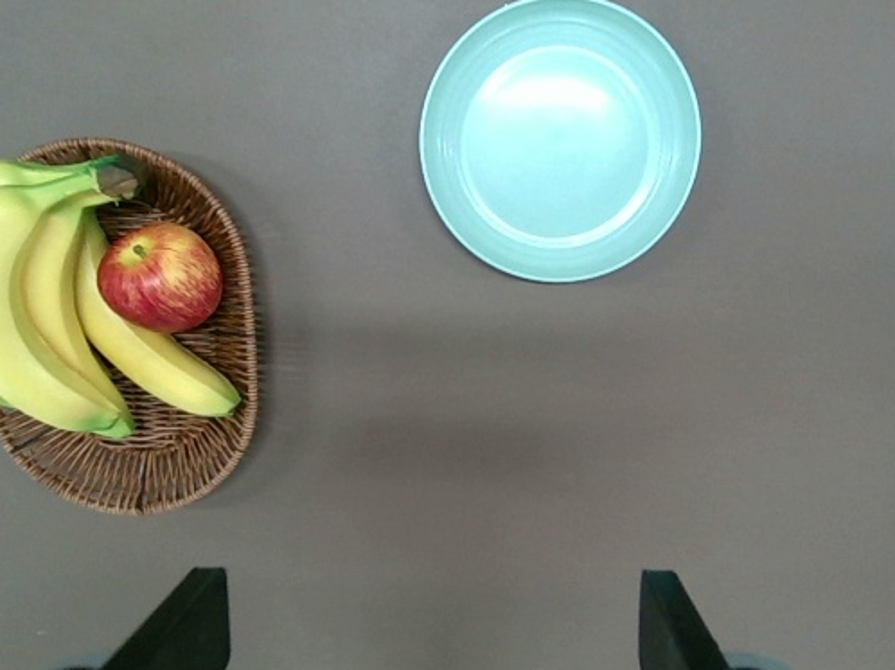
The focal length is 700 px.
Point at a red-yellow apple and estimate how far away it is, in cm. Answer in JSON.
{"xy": [160, 277], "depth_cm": 45.6}
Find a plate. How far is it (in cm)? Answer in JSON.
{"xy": [559, 133], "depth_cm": 50.4}
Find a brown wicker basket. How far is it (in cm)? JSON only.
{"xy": [177, 457], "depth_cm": 54.3}
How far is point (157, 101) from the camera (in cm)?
50.1
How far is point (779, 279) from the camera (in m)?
0.532
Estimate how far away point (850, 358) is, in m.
0.544
